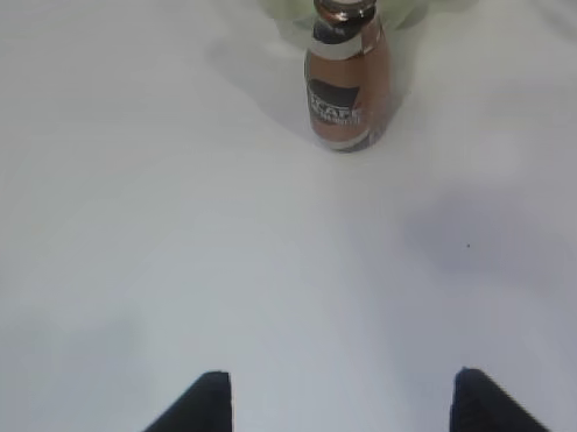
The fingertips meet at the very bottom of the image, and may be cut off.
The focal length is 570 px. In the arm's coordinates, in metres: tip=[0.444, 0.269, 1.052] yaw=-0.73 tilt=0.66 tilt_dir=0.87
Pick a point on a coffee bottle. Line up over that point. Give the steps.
Coffee bottle: at (346, 70)
Spot straight below the gripper: (343, 427)
Gap right in the image ≈ 0.001 m
Gap up in the image ≈ 0.205 m
Image right, in the arm's axes = (cos(yaw), sin(yaw)) = (cos(-0.73), sin(-0.73)) = (0.745, -0.667)
Image up, in the arm's axes = (-sin(yaw), cos(yaw)) = (0.667, 0.745)
Move = gap right × image right + gap up × image up = 0.001 × (0.745, -0.667) + 0.205 × (0.667, 0.745) = (0.137, 0.152) m
New position = tip + move = (0.444, 0.269) + (0.137, 0.152) = (0.581, 0.421) m
Distance to move = √(0.137² + 0.152²) = 0.205 m
Lined up already (within 0.02 m)? 0.205 ≥ 0.02, so no
